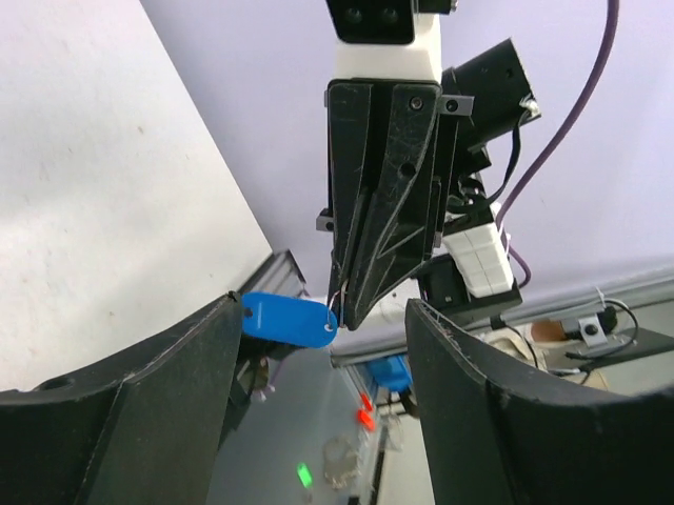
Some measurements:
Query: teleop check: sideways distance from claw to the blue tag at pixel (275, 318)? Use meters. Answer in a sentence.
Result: Laterally, the blue tag at pixel (275, 318) lies away from the gripper tips by 0.022 m left.
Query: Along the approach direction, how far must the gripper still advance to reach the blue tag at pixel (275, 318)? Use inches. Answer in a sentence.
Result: In the pointing direction, the distance still to close between the jaws and the blue tag at pixel (275, 318) is 0.6 in.
